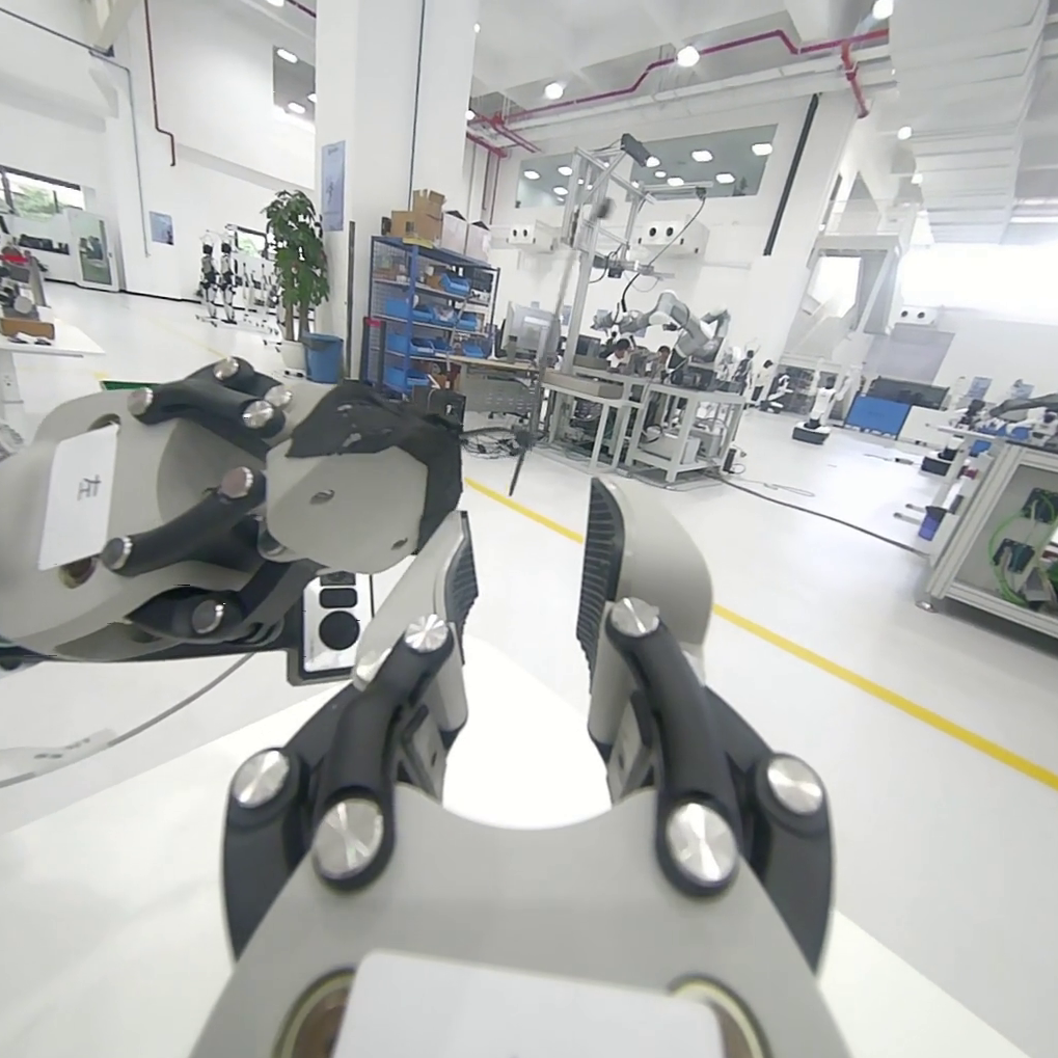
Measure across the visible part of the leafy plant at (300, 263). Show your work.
True size: about 56.4 cm
Endpoints: (274, 268), (326, 259)
Size in pixels = sqrt((326 - 274)^2 + (268 - 259)^2) = 53 px
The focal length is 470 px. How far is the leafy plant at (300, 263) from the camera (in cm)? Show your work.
Distance from the camera = focal length * true size / size in pixels = 470 * 56.4 / 53 = 500.2 cm
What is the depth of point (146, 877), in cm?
29.7
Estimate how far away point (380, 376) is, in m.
4.852
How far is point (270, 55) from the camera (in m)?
5.741
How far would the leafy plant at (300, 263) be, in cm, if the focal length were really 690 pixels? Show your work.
Distance from the camera = focal length * true size / size in pixels = 690 * 56.4 / 53 = 734.3 cm
